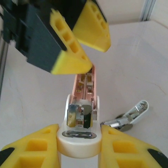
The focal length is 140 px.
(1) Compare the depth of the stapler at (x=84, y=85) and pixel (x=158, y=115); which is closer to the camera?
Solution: stapler at (x=84, y=85)
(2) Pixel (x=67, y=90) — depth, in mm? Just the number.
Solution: 359
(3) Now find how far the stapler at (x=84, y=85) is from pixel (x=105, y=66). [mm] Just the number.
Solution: 336
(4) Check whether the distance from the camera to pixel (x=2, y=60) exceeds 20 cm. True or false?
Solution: True.
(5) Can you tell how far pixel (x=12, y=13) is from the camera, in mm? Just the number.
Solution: 124
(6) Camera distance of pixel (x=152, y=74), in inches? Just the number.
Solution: 16.4
